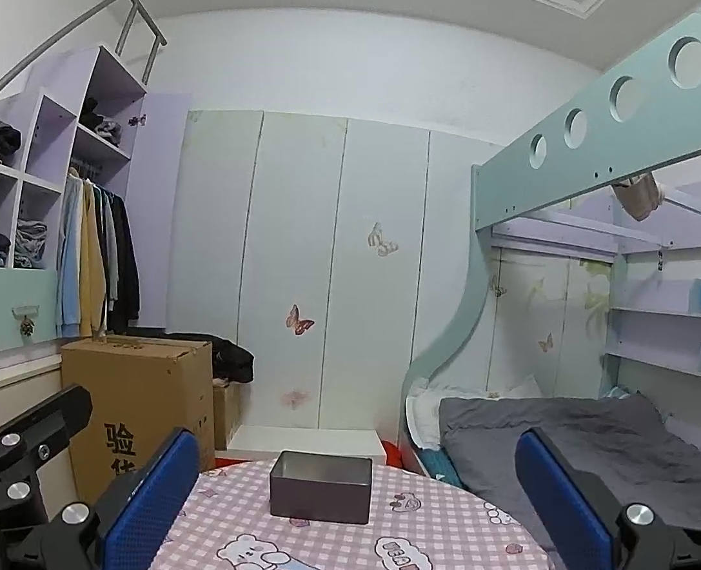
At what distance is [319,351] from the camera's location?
5.713 ft

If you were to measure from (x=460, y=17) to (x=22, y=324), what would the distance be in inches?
94.35

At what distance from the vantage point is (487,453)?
1.189 meters

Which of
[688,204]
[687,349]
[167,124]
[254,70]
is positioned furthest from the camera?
[254,70]

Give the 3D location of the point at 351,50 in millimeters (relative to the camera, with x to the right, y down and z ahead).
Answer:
(0, -1207, 1797)

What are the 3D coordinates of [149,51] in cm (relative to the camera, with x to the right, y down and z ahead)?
(-107.8, -128.2, 168.7)

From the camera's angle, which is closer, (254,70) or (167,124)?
(167,124)

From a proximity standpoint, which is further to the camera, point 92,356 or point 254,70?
point 254,70

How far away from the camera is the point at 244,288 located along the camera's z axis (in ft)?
5.640

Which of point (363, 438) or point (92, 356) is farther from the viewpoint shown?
point (363, 438)

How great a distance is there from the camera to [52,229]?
108.7 centimetres

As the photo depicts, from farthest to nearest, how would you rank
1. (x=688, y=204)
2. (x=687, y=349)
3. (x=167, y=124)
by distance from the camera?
(x=167, y=124), (x=687, y=349), (x=688, y=204)

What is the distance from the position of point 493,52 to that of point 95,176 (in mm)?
2144

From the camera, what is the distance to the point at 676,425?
125.5cm

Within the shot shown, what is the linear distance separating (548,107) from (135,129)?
7.012 ft

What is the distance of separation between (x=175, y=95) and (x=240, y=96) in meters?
0.318

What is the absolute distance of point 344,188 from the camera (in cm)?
176.0

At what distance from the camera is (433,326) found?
1775 mm

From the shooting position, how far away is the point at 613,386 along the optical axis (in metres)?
1.788

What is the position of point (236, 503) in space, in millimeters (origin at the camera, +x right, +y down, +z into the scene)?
(-169, 318, 507)

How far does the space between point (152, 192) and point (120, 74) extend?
58.2cm

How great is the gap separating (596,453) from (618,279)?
3.655ft

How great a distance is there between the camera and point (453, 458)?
125.9cm
